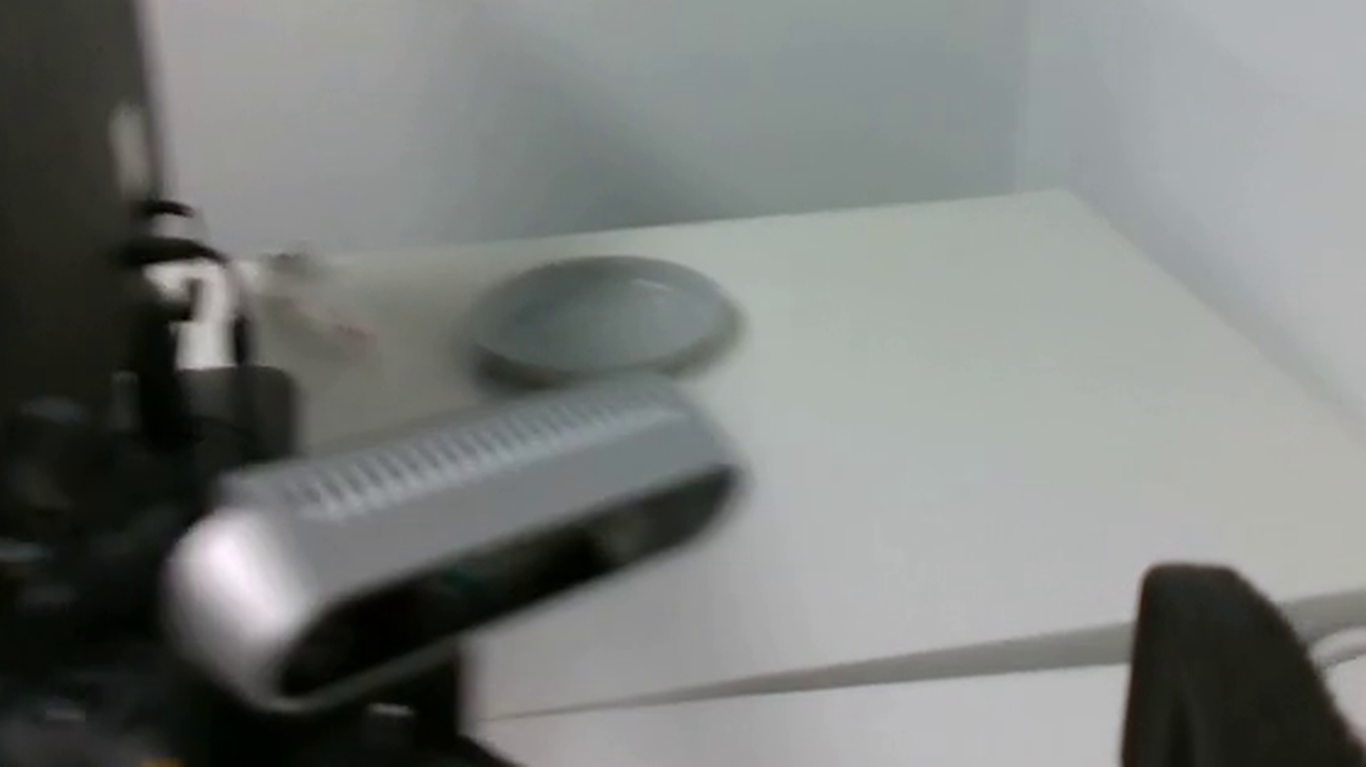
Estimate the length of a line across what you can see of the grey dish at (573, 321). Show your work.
Physical size: about 16.8 cm
Edge pixels: (469, 331), (732, 305)
Size in the image = sqrt((732 - 469)^2 + (331 - 305)^2) = 264 px
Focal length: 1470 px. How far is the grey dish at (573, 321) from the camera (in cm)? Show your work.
Distance = focal length * physical size / size in the image = 1470 * 16.8 / 264 = 93.5 cm
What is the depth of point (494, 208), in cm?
122.9
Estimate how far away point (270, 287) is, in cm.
103.2
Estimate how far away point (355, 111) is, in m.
1.18
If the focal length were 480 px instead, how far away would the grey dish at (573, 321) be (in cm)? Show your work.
Distance = focal length * physical size / size in the image = 480 * 16.8 / 264 = 30.5 cm
